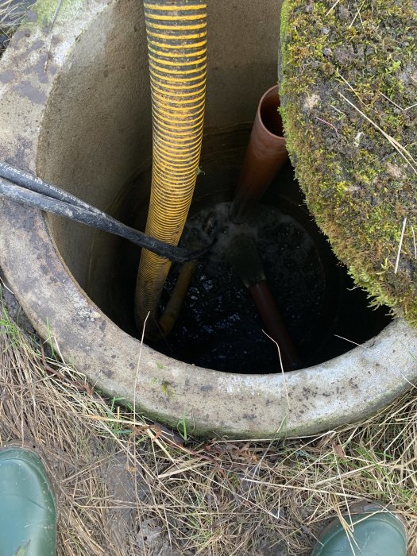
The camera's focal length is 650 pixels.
Determine whether the concrete manhole opening at (219, 286) is narrower than 100 centimetres. Yes or no? yes
Camera-wise, the concrete manhole opening at (219, 286) or the green rubber boot at (364, 534), which is closer? the green rubber boot
